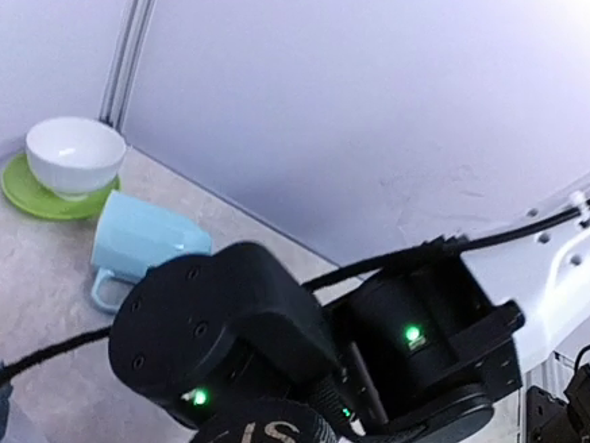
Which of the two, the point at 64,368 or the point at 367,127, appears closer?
the point at 64,368

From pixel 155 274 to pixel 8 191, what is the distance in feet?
1.342

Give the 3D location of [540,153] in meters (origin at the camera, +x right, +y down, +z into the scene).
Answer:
(0.308, -0.089, 0.544)

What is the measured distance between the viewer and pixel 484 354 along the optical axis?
0.170 m

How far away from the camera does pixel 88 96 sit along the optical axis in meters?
0.682

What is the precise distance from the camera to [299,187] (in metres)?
0.693

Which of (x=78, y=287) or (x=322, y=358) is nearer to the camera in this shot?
(x=322, y=358)

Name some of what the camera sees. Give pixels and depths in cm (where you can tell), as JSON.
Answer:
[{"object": "white bowl", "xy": [73, 153]}, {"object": "green saucer", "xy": [33, 193], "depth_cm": 49.1}, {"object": "light blue mug", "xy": [147, 238], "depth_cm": 42.7}]

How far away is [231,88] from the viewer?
26.47 inches

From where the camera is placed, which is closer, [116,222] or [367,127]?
[116,222]

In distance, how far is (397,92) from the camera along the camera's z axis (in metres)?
0.586

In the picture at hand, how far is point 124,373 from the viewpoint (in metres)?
0.150

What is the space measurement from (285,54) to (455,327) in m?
0.520

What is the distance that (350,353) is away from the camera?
20.5 cm

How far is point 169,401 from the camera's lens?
0.468 ft

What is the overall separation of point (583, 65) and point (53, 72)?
0.686 m

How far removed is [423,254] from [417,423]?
0.075m

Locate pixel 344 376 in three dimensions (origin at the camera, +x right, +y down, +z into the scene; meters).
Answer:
(0.019, 0.061, 0.180)
